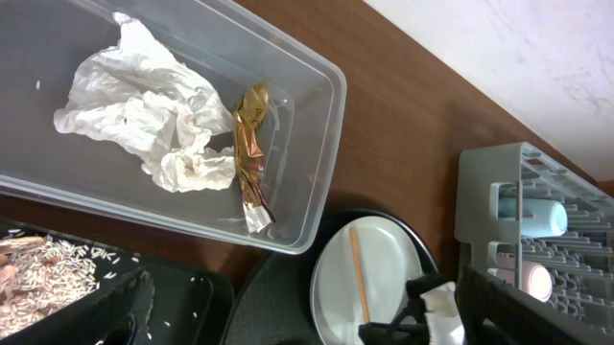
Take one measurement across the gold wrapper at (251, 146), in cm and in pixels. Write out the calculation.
Physical size: about 15.2 cm
Opposite edges: (249, 88), (256, 231)
Size in the image = sqrt((256 - 249)^2 + (231 - 88)^2) = 143 px
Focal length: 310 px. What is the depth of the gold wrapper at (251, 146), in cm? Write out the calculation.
Depth = focal length * physical size / size in the image = 310 * 15.2 / 143 = 33.0 cm
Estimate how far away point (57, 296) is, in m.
0.252
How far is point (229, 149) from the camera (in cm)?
32.9
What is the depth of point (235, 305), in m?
0.325
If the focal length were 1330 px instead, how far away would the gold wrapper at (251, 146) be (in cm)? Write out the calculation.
Depth = focal length * physical size / size in the image = 1330 * 15.2 / 143 = 141.4 cm
